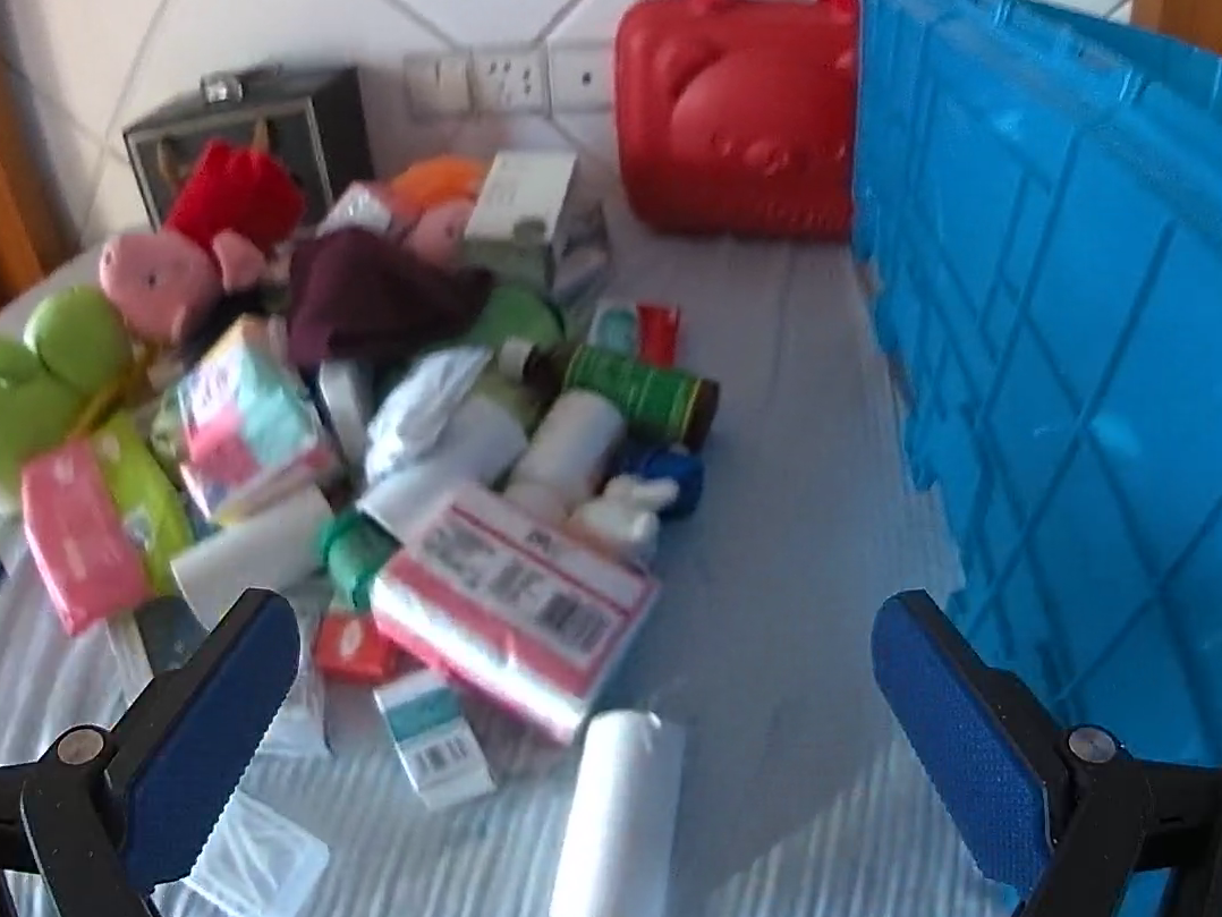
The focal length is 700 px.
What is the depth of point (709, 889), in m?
0.256
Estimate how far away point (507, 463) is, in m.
0.404
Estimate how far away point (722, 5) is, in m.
0.558
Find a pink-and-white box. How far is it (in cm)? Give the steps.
Position in the image: (501, 601)
Opposite edges: (407, 545), (616, 665)
Span in the image = √((616 - 407)² + (665 - 545)²) = 241 px
Real span ≈ 11.6 cm
Distance = focal length · real span / span in the image = 700 · 11.6 / 241 = 33.7 cm
